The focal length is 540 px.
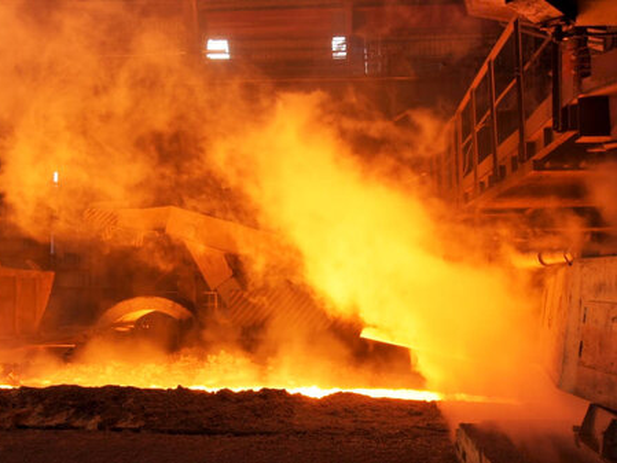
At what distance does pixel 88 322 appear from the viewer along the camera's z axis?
1137 cm

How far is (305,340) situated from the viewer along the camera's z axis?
24.8 feet

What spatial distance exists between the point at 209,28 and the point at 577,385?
11.4m

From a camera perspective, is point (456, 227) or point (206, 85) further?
point (206, 85)

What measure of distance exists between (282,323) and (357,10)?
7.96 meters

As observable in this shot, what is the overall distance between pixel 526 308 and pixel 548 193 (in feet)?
6.31

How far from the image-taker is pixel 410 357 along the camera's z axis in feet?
24.0

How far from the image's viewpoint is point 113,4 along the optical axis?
10.3m

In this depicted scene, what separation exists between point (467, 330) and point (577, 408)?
2.40m

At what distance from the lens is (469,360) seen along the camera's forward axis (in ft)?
21.0

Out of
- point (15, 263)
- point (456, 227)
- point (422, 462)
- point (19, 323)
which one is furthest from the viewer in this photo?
point (15, 263)

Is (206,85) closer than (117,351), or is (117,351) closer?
(117,351)

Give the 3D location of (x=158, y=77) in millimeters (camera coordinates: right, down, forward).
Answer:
(-2641, -2713, 9442)

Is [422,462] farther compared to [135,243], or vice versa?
[135,243]

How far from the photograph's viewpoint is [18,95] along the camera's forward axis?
28.1 feet

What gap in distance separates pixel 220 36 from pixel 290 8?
1743 millimetres

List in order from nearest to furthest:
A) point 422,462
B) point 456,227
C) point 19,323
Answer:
point 422,462 < point 456,227 < point 19,323

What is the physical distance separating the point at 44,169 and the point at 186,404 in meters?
6.09

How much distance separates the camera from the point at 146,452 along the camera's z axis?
3594mm

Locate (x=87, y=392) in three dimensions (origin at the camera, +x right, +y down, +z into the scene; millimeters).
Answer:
(-1896, 1377, 4571)

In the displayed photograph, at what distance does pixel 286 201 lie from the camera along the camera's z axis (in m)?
8.19

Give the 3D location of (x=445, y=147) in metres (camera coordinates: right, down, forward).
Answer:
(1.93, -1.18, 7.67)

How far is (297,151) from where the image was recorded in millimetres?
8413
